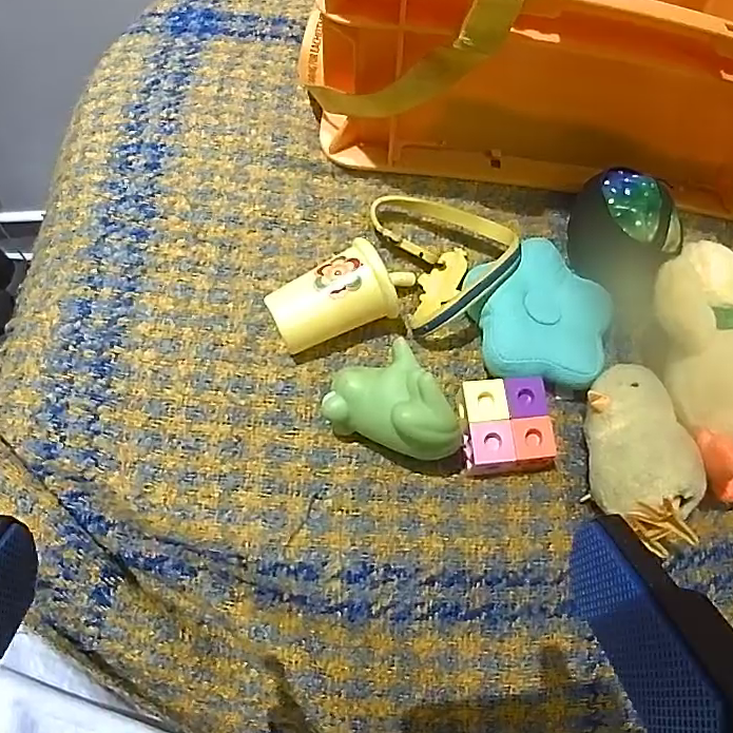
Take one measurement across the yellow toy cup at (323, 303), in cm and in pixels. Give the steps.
True span ≈ 5.3 cm
Edge pixels: (276, 327), (389, 271)
Span in the image = √((389 − 276)² + (327 − 271)²) = 126 px
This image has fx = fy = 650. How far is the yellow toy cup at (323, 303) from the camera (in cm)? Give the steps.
Depth = focal length × true span ÷ span in the image = 650 × 5.3 ÷ 126 = 27.3 cm
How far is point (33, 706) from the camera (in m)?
0.201
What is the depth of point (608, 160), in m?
0.299
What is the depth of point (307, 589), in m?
0.247
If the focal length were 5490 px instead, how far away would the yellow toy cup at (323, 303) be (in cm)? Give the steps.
Depth = focal length × true span ÷ span in the image = 5490 × 5.3 ÷ 126 = 230.9 cm
